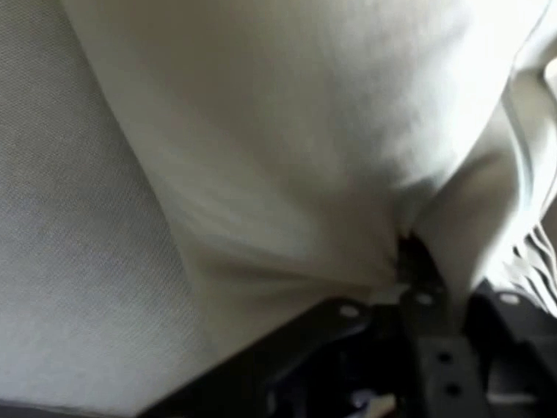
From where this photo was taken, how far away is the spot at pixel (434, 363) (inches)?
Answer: 3.6 in.
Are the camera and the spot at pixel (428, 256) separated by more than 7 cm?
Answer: Yes
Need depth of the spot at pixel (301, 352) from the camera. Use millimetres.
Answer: Somewhere near 104 mm.
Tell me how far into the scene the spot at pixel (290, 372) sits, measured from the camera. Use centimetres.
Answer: 9.8 cm from the camera.
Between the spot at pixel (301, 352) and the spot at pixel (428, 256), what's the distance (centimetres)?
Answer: The distance is about 5.9 cm.
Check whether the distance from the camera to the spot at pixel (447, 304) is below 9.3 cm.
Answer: No
